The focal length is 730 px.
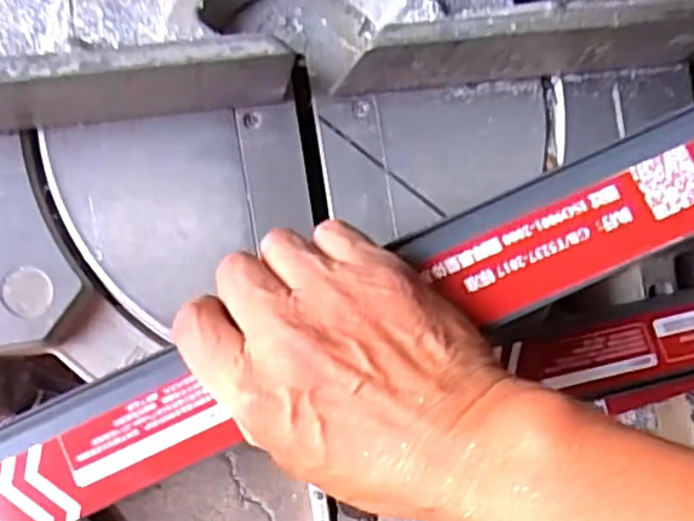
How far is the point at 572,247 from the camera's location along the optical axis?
1.061 feet

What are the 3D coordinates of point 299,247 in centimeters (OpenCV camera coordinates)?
(-2.0, -0.4, 29.8)

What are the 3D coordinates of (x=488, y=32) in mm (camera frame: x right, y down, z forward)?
(65, -106, 375)

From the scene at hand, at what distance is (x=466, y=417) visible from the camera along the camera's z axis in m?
0.26

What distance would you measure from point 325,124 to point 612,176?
157 millimetres

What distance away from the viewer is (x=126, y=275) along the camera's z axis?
1.235 ft

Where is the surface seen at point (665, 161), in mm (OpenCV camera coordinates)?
(133, -39, 335)

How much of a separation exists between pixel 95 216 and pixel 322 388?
0.18m

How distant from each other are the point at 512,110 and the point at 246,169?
0.524ft

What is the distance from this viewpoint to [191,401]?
29.8 cm

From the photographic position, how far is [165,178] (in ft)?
1.28

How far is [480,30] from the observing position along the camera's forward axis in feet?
1.23

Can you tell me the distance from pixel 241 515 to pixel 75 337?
183 millimetres

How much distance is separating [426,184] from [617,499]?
9.10 inches

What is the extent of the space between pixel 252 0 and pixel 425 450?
0.27 m

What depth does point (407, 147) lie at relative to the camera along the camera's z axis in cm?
42.9

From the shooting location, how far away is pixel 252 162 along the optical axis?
40.3cm

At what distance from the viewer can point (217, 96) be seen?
40.1cm
